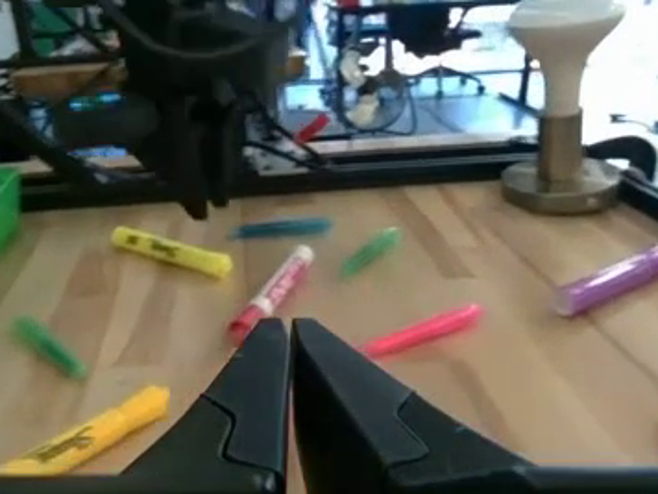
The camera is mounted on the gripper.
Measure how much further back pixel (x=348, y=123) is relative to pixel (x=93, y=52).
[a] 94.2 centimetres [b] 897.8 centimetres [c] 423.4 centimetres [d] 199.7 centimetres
d
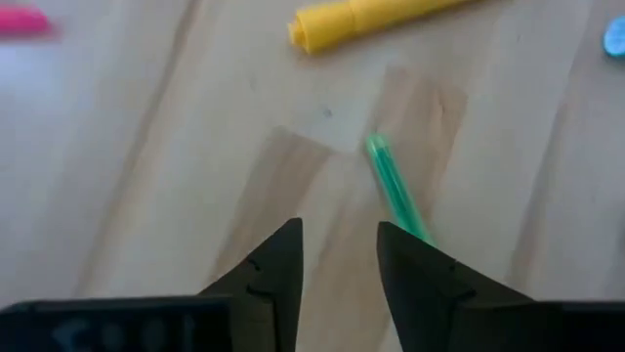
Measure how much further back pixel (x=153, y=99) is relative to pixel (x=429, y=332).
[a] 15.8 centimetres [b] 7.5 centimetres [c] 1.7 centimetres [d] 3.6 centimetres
b
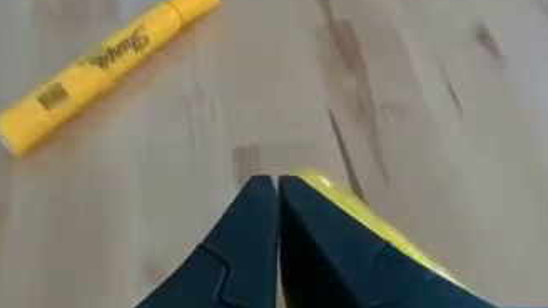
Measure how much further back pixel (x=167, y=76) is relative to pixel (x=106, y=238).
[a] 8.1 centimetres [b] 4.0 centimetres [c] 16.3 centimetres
b
